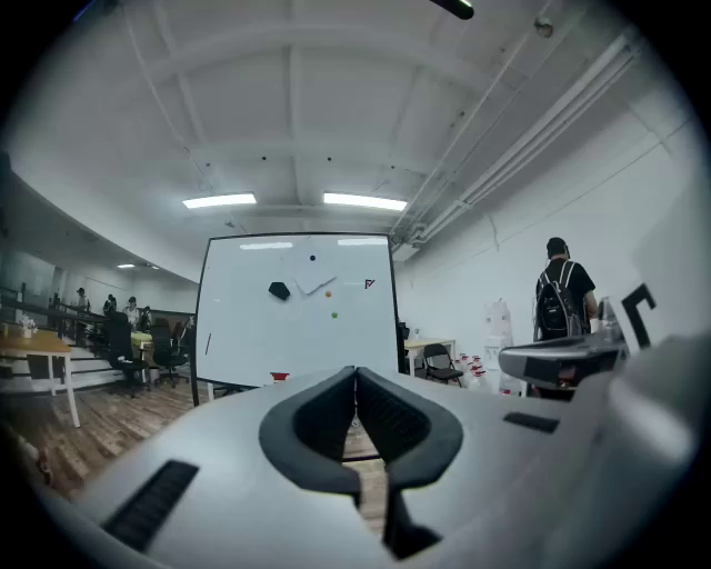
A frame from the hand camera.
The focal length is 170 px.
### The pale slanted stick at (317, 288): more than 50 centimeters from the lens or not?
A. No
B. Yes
B

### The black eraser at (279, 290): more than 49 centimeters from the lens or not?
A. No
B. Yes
B

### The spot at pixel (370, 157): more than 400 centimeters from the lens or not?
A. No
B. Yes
A

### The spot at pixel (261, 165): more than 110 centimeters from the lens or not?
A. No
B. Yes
B

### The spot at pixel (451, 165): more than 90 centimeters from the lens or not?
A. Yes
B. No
A

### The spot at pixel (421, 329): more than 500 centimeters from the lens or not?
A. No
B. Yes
A

